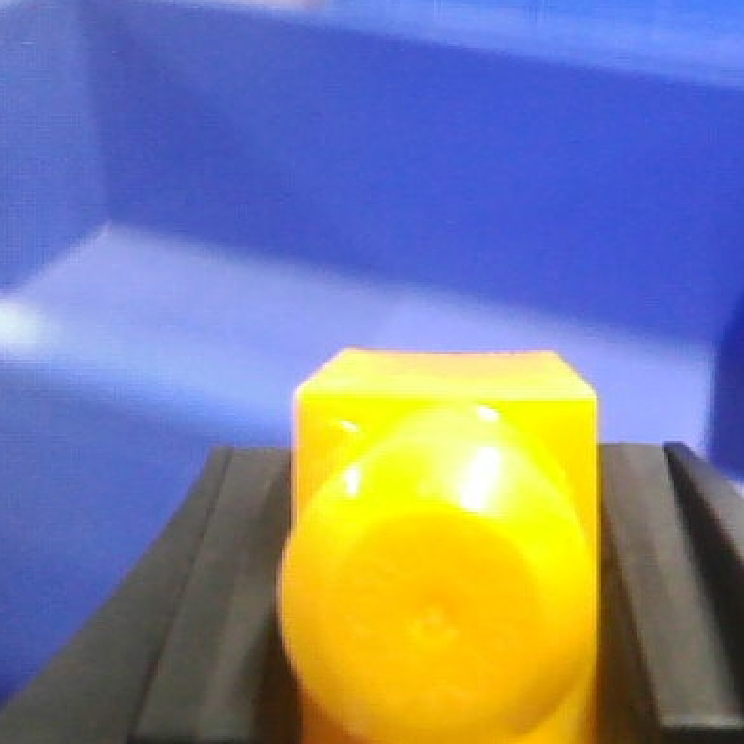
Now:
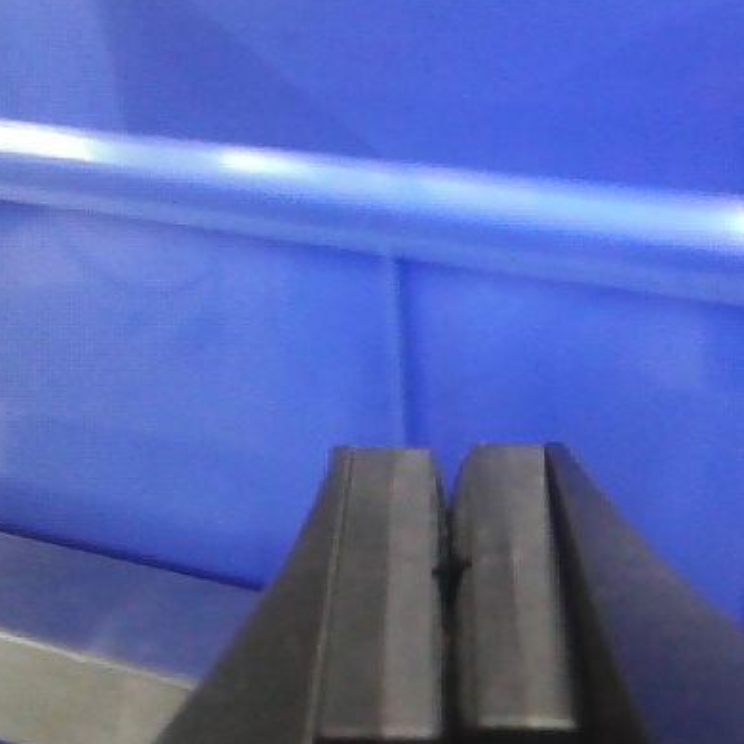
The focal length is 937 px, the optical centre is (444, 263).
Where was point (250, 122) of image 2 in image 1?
[238, 198]
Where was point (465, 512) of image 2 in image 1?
on the gripper
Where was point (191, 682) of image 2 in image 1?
out of view
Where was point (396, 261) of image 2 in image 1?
hidden
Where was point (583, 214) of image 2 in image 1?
hidden
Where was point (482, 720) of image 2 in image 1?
on the gripper
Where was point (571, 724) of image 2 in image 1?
on the gripper
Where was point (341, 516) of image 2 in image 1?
on the gripper
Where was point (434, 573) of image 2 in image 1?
on the gripper
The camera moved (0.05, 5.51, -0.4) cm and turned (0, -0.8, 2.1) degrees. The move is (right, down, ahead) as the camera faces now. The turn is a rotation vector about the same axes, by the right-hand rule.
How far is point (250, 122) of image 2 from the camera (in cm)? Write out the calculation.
Match in image 1: (238, 198)
Lens distortion: small
Without the rotation = (238, 198) rotated by (0, 0.8, -2.1) degrees = (249, 206)
Parallax in y = 206 - 122 = 84 px
Pixels from centre = 206 - 263 = -57 px
Depth = (focal length * move down - pixels from centre * move ahead) / parallax = (937 * 5.51 - (-57) * (-0.4)) / 84 = (5162.87 - 22.8) / 84 = 5140.07 / 84 = 61.2 cm
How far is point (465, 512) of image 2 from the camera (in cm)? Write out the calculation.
Match in image 1: it moves with the camera, so can't triangulate
Estimated depth: about 10.1 cm
